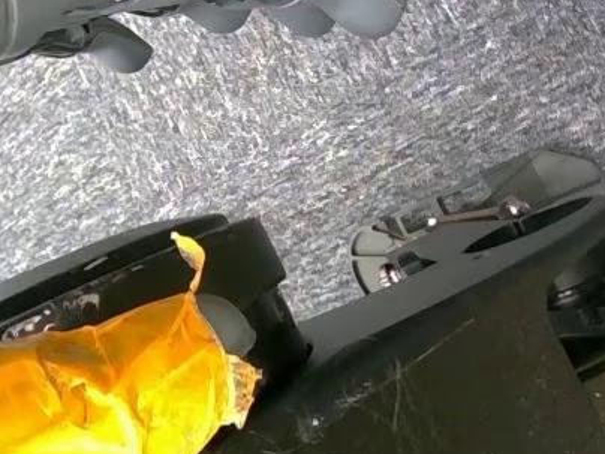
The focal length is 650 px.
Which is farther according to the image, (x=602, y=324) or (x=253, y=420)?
(x=602, y=324)

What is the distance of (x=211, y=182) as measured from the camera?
25.99 inches

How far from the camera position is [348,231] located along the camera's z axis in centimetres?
61.3

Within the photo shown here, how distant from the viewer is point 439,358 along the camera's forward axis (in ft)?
0.47

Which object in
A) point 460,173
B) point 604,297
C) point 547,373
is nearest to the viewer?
point 547,373

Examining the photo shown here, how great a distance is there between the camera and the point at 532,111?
541 millimetres

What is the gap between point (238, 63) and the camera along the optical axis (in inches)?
24.84

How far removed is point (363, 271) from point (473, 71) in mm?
199

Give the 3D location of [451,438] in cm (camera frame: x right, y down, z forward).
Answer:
(2.9, 4.2, 13.8)

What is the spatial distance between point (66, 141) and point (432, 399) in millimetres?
673

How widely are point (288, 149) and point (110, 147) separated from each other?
0.22 m

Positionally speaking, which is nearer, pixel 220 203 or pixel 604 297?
pixel 604 297

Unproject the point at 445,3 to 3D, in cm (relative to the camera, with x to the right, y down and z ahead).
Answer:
(11.9, -18.9, 55.4)

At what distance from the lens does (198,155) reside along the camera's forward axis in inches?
26.07

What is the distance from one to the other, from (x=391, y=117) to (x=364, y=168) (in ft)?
0.17

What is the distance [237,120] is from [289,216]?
109 millimetres

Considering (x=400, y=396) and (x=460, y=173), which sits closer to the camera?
(x=400, y=396)

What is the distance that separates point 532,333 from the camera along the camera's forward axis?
16.1cm

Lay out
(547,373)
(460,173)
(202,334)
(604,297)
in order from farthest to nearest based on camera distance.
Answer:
1. (460,173)
2. (604,297)
3. (547,373)
4. (202,334)

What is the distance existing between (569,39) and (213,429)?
50.3 centimetres

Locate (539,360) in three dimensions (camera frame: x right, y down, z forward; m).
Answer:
(0.054, 0.030, 0.160)

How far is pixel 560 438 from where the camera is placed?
0.514ft

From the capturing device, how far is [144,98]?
0.68m
